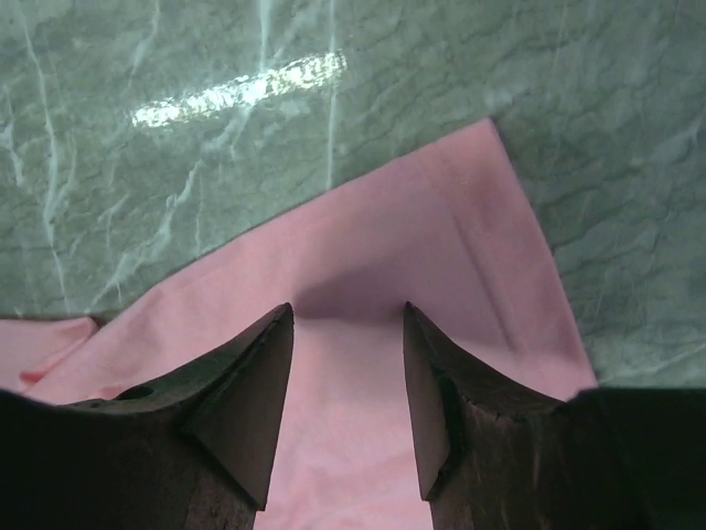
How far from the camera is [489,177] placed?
12.8cm

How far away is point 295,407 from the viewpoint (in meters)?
0.18

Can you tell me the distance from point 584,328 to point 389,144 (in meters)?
0.09

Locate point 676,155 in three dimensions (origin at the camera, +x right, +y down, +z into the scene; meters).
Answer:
(0.086, -0.029, 0.117)

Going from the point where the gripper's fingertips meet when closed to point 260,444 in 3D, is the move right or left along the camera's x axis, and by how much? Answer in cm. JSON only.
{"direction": "left", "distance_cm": 1.9}

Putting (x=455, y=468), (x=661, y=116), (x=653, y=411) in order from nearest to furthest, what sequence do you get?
(x=653, y=411) → (x=455, y=468) → (x=661, y=116)

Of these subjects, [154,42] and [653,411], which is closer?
[653,411]

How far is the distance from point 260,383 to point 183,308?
0.254 feet

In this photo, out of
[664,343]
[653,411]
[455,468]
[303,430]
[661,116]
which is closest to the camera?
[653,411]

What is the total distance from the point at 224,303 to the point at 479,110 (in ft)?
0.36

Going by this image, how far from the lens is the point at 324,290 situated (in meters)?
0.15

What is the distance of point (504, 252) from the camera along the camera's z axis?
5.37 inches

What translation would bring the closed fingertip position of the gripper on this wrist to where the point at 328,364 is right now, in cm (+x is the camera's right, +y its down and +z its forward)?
(-0.8, 2.1, 1.7)

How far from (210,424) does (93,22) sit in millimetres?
127

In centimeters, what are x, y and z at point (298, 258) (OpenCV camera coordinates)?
(-2.2, -0.1, 15.0)

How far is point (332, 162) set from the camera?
134 millimetres

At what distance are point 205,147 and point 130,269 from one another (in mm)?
60

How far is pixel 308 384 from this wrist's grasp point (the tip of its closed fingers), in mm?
41

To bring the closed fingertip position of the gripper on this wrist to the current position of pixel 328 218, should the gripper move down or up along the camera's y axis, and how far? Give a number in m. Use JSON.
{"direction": "up", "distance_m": 0.033}

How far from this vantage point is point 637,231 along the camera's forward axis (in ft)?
0.42

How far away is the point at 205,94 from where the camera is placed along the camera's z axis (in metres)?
0.13

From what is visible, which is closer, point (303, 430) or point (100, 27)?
point (100, 27)

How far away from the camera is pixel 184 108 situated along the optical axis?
0.443ft

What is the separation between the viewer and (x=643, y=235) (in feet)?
0.42

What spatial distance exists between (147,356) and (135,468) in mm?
135

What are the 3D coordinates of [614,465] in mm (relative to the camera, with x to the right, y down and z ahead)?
(18, 15, 31)

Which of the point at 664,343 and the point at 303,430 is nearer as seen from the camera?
the point at 664,343
